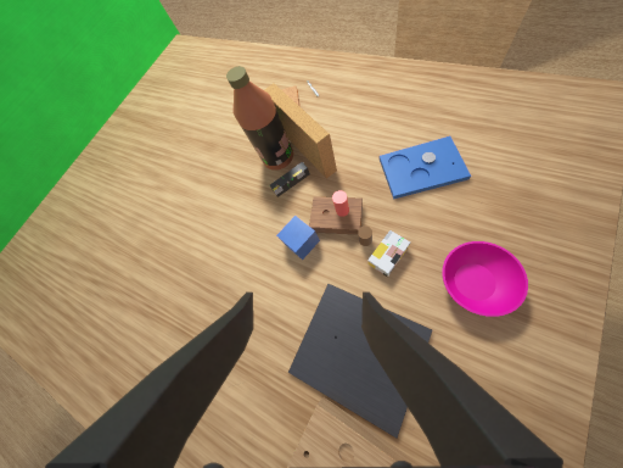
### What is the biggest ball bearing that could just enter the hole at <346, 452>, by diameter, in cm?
1.8

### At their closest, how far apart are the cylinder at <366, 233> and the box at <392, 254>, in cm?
1.6

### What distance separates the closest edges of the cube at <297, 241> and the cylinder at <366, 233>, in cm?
6.7

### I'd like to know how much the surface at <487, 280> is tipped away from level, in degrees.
1

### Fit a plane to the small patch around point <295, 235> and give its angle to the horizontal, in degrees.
0

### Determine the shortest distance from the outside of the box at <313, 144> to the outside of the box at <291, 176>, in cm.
1.7

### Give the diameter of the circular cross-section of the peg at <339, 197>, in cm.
2.3

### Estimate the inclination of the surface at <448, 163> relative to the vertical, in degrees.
90

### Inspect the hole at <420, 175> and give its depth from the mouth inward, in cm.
0.6

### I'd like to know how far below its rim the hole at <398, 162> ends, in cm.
0.4

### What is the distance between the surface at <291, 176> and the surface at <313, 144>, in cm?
8.5

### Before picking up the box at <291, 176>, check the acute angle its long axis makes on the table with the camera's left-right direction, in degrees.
34

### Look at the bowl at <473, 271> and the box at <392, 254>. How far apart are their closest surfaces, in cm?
5.3

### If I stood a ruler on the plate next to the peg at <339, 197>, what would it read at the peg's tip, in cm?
4.6

